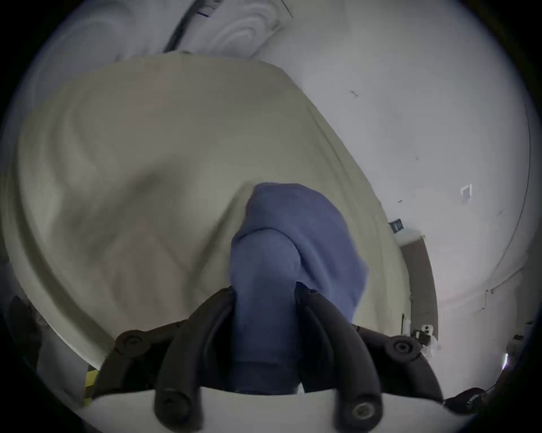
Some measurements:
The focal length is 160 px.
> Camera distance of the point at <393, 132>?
30.6 inches from the camera.
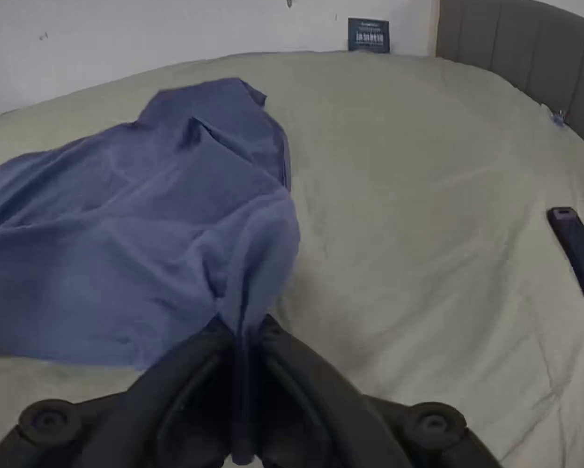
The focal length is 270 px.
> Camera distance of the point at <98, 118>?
15.9 inches from the camera.
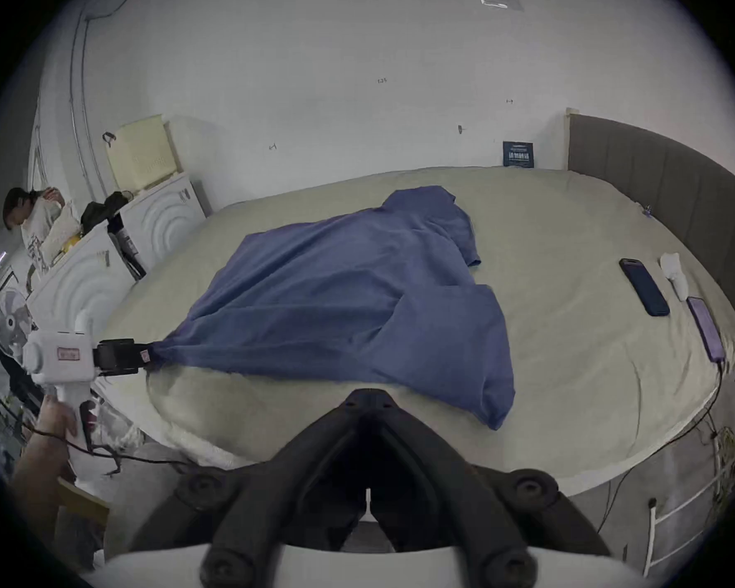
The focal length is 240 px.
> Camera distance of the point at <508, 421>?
7.2 inches from the camera.
